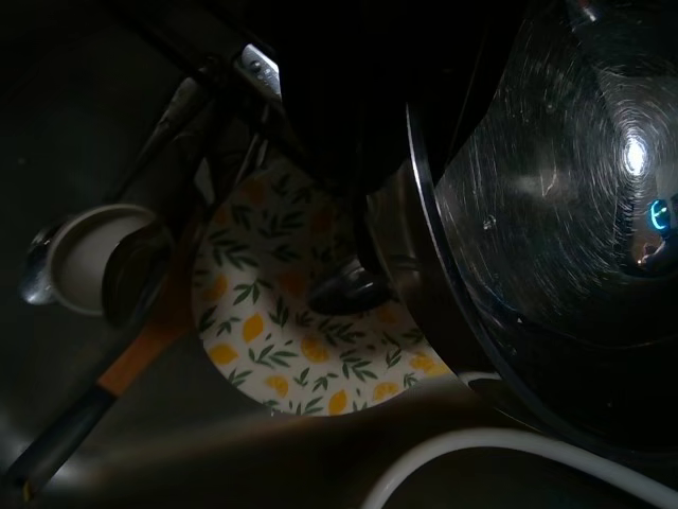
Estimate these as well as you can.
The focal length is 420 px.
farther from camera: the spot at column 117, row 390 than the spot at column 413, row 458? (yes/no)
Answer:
Yes
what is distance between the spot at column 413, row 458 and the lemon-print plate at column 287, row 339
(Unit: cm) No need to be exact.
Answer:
~11 cm
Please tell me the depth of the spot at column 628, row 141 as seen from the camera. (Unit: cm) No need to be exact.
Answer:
Approximately 13 cm.
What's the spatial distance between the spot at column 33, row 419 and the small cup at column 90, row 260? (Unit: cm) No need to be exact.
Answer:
approx 15 cm
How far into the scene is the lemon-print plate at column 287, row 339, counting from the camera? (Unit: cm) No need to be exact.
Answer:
Looks like 27 cm.
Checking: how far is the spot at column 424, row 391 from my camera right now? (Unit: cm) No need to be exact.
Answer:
Maybe 30 cm.
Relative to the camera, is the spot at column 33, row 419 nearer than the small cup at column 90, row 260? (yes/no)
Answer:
No
